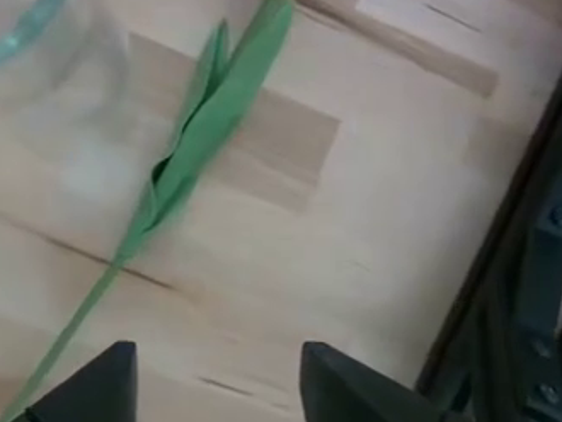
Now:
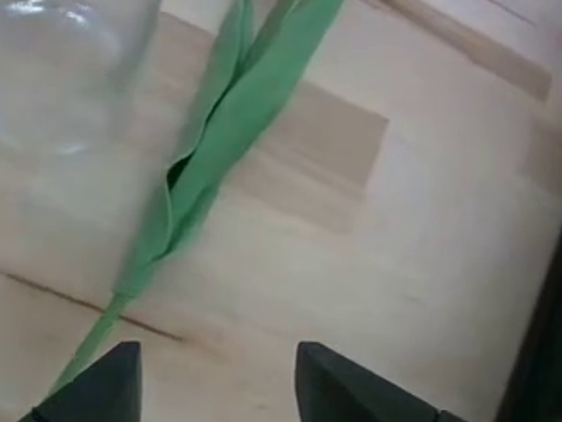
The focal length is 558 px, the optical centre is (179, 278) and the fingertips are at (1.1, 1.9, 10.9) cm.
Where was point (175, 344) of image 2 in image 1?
[165, 290]
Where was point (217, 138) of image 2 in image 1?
[190, 144]
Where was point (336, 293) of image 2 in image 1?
[295, 259]
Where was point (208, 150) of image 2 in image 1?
[183, 153]
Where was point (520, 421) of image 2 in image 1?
[441, 365]
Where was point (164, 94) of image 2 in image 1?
[157, 107]
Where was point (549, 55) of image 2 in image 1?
[497, 58]
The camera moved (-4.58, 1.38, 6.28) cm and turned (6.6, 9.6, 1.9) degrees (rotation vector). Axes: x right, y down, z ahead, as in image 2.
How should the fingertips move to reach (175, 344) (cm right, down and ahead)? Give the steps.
In image 1: (165, 290)
Lens distortion: small
With the camera's turn undone = (165, 290) rotated by (-6.6, -9.6, -1.9) degrees = (71, 358)
Shift in x = 71 - 175 = -104 px
Pixels from centre = 71 - 179 = -108 px
Depth = (focal length * move right - pixels from centre * move ahead) / shift = (558 * (-4.58) - (-108) * 6.28) / (-104) = (-2555.64 - (-678.24)) / (-104) = -1877.4 / (-104) = 18.1 cm
Right of the camera = (x - centre x) * depth / focal length = (175 - 179) * 18.1 / 558 = -0.1 cm
Down from the camera = (y - centre y) * depth / focal length = (344 - 278) * 18.1 / 558 = 2.1 cm
Offset = (right, down, depth) - fingertips = (-0.1, 2.1, 18.1) - (1.1, 1.9, 10.9) = (-1.2, 0.2, 7.2) cm
Would closing now pinch that exact spot? no
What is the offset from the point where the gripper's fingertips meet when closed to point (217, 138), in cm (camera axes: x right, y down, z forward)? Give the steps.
In image 1: (190, 144)
Lens distortion: small
With the camera's turn undone = (190, 144) rotated by (-6.6, -9.6, -1.9) degrees = (93, 211)
Shift in x = 93 - 217 = -124 px
Pixels from centre = 93 - 179 = -86 px
Depth = (focal length * move right - pixels from centre * move ahead) / shift = (558 * (-4.58) - (-86) * 6.28) / (-124) = (-2555.64 - (-540.08)) / (-124) = -2015.56 / (-124) = 16.3 cm
Right of the camera = (x - centre x) * depth / focal length = (217 - 179) * 16.3 / 558 = 1.1 cm
Down from the camera = (y - centre y) * depth / focal length = (138 - 278) * 16.3 / 558 = -4.1 cm
Offset = (right, down, depth) - fingertips = (1.1, -4.1, 16.3) - (1.1, 1.9, 10.9) = (0.0, -6.0, 5.4) cm
Would closing now pinch that exact spot? no
